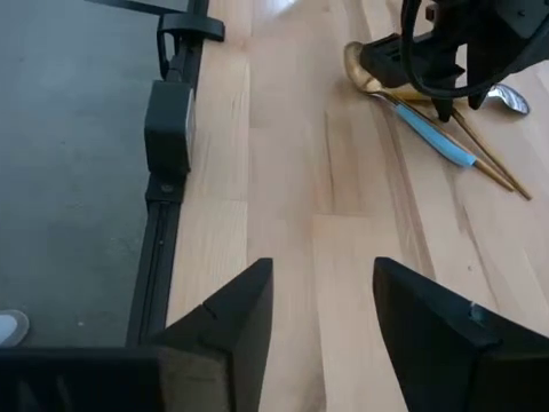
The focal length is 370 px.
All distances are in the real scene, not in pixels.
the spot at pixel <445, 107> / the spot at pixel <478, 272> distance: 6.4 inches
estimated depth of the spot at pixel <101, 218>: 44.7 inches
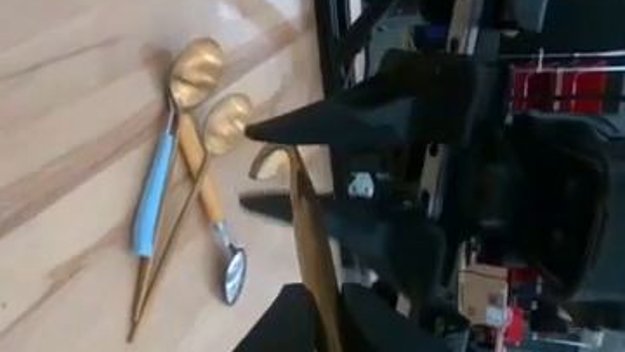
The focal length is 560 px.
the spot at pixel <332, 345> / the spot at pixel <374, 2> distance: 22.7 inches
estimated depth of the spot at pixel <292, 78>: 24.5 inches
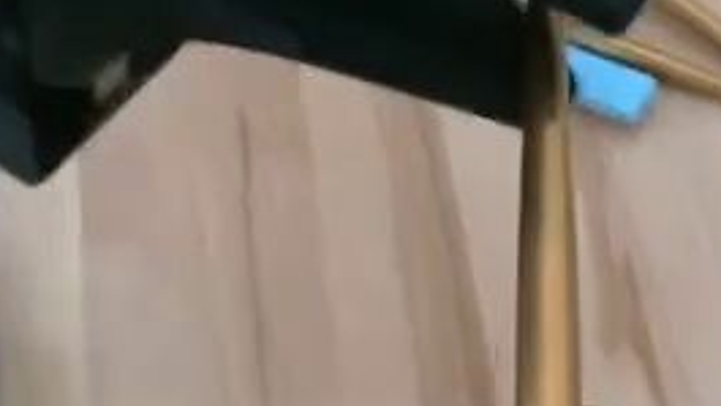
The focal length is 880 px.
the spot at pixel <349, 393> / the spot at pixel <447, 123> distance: 3.6 inches
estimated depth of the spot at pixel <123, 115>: 13.5 inches
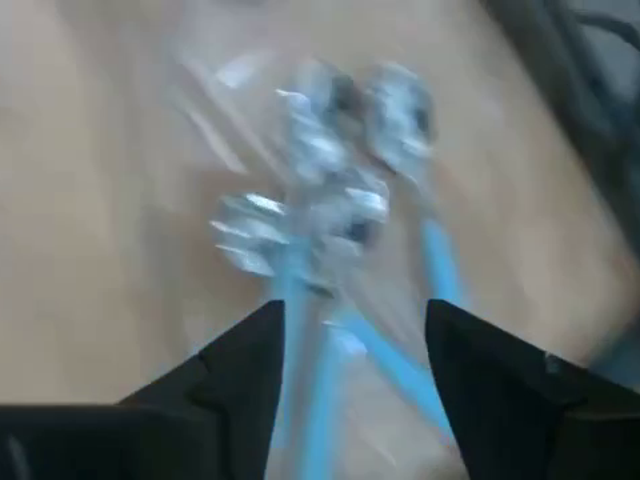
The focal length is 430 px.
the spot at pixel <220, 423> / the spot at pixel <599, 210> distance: 9.2 inches
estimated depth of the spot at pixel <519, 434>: 2.6 inches
